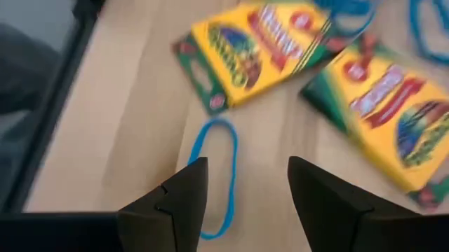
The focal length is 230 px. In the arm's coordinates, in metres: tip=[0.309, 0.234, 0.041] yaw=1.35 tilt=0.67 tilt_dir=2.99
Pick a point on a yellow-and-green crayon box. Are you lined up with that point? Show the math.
Yellow-and-green crayon box: at (262, 40)
Where the gripper would land, going straight down: (245, 175)
Gap right in the picture ≈ 0.016 m
Gap up in the picture ≈ 0.098 m
Picture right, in the arm's axes = (cos(yaw), sin(yaw)) = (cos(1.35), sin(1.35)) = (0.219, 0.976)
Picture up, in the arm's axes = (-sin(yaw), cos(yaw)) = (-0.976, 0.219)
Move = gap right · picture right + gap up · picture up = 0.016 · (0.219, 0.976) + 0.098 · (-0.976, 0.219) = (-0.092, 0.037) m
New position = tip + move = (0.309, 0.234) + (-0.092, 0.037) = (0.217, 0.271) m
Length of the move = √((-0.092)² + 0.037²) = 0.099 m
Lined up (within 0.02 m)? 0.099 ≥ 0.02, so no
